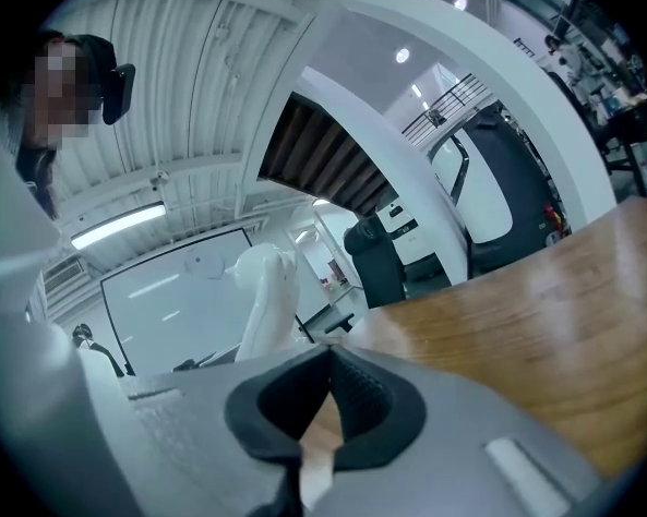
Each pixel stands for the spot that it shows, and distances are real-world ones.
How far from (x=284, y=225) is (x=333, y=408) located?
3786 millimetres

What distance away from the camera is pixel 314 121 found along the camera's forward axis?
1681mm

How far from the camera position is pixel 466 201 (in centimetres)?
90.8

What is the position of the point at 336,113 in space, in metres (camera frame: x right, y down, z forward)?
(0.092, -1.154, 1.074)

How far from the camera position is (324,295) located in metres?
3.60

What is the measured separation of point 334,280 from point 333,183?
2.39 m

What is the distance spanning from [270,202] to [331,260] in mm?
2173

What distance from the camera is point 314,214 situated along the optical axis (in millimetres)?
3483

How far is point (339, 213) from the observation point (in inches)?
150.52

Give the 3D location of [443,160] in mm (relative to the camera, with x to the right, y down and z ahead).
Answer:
(858, -717, 929)

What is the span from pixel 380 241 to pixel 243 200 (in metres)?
2.38

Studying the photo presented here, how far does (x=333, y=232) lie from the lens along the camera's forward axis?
11.368 ft

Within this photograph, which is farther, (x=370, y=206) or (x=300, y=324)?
(x=370, y=206)

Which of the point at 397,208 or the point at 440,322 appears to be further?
the point at 397,208

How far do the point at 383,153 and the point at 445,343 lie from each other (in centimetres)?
120.6

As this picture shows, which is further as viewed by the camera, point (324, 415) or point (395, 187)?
point (395, 187)

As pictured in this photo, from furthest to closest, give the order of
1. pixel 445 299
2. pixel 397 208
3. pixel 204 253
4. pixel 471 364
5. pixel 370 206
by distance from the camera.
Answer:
pixel 370 206, pixel 397 208, pixel 204 253, pixel 445 299, pixel 471 364

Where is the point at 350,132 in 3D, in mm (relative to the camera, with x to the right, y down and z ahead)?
(197, -956, 1068)

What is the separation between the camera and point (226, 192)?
2.32m

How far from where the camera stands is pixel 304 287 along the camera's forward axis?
11.208ft

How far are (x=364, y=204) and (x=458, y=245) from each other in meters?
2.13

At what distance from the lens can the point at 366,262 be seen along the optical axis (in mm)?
1035

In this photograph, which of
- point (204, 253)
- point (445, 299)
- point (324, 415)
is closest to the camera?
point (324, 415)
